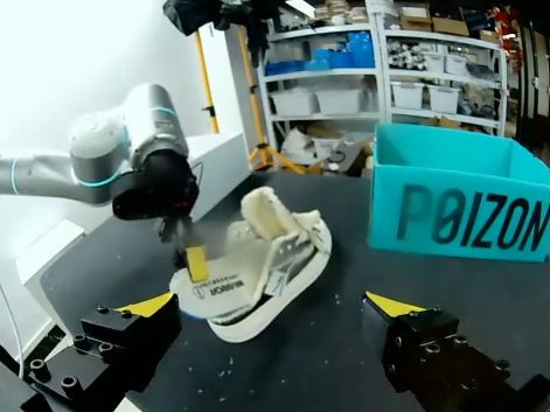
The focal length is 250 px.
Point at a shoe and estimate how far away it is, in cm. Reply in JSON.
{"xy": [277, 249], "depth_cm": 31.6}
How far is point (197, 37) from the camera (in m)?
1.313
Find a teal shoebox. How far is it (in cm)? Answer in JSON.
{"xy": [455, 191], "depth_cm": 28.9}
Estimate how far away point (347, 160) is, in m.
1.860
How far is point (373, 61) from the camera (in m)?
1.709
